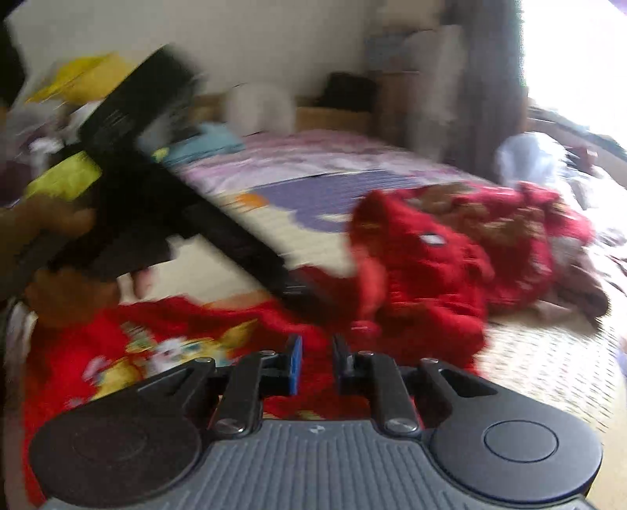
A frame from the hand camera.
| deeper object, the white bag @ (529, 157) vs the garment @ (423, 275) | the white bag |
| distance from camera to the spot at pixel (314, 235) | 17.9 inches |
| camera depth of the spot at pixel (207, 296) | 12.3 inches |
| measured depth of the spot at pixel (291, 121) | 52.1 inches |
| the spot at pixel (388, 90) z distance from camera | 60.2 inches |
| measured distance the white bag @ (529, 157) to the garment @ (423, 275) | 40.0 inches |
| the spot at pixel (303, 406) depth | 7.5 inches |
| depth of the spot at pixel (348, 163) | 37.7 inches |
